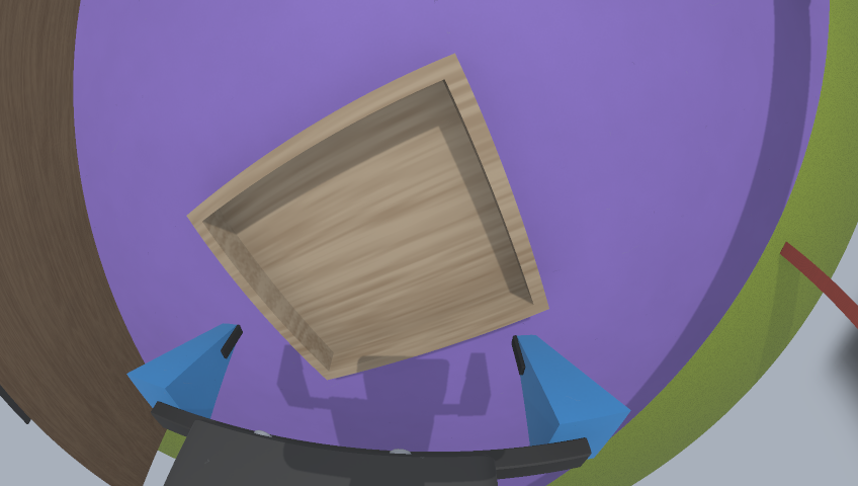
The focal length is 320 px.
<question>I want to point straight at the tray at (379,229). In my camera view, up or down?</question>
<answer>up</answer>
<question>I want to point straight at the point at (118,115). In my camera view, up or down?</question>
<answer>up</answer>
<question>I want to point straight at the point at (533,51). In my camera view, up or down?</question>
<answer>up</answer>
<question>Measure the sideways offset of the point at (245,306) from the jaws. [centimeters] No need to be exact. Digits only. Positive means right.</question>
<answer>-9</answer>
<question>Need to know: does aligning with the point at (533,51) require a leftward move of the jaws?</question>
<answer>No.</answer>
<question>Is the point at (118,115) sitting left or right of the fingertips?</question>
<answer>left</answer>
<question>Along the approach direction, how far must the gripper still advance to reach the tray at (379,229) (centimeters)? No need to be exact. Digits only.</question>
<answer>5</answer>
